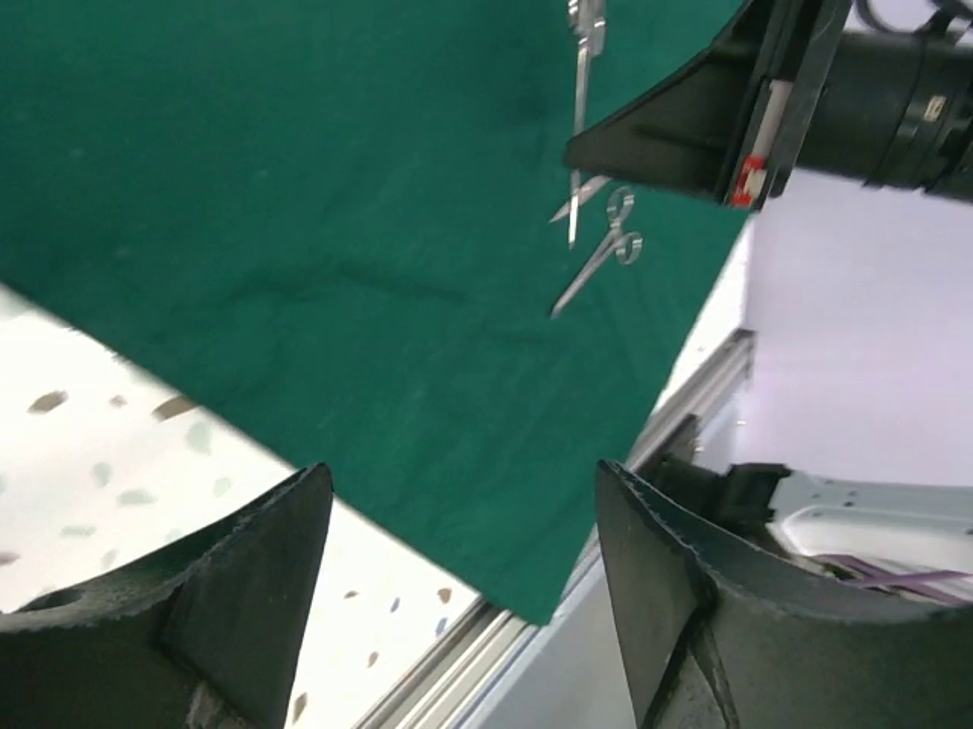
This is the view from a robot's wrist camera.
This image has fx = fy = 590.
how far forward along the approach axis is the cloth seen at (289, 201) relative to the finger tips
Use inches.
5.2 in
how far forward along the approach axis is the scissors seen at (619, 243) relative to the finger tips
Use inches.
11.9 in
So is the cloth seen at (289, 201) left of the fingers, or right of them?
left
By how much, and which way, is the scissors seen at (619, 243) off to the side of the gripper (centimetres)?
10.7 cm right
